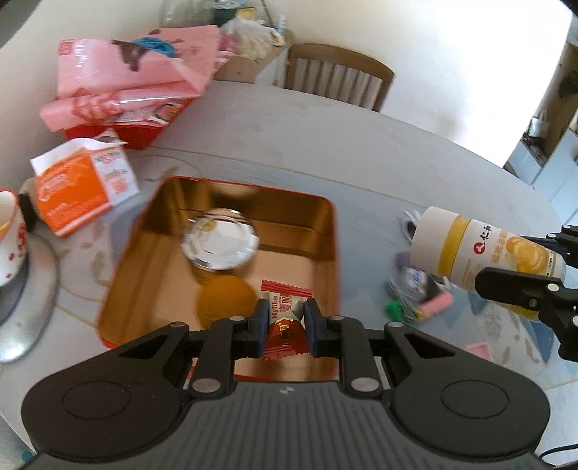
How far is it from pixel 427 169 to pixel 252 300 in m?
0.431

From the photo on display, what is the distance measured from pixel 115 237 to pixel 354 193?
32.8 centimetres

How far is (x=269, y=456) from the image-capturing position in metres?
0.037

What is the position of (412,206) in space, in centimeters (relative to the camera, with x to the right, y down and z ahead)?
(19.4, -5.4, 38.3)

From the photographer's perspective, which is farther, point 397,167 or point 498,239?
point 397,167

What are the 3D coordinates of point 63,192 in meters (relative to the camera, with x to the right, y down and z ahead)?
(-0.253, -0.056, 0.225)

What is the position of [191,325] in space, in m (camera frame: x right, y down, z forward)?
(-0.090, 0.080, 0.238)

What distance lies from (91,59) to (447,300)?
554 mm

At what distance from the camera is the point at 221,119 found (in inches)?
18.09

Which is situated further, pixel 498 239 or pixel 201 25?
pixel 201 25

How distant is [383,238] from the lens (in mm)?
335

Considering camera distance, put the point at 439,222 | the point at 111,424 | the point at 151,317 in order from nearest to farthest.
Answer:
1. the point at 111,424
2. the point at 439,222
3. the point at 151,317

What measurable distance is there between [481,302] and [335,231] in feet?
0.804

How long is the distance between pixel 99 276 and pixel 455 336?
0.415 meters

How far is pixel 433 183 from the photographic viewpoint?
0.432m

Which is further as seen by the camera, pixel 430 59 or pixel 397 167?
pixel 430 59

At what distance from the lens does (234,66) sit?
0.553m

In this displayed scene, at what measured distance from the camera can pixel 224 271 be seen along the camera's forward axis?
0.246 metres

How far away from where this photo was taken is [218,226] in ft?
0.886

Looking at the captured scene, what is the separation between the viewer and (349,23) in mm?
838

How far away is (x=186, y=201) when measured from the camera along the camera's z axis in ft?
0.941

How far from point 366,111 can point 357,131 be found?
0.405 feet

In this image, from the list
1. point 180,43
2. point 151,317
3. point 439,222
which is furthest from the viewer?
point 180,43
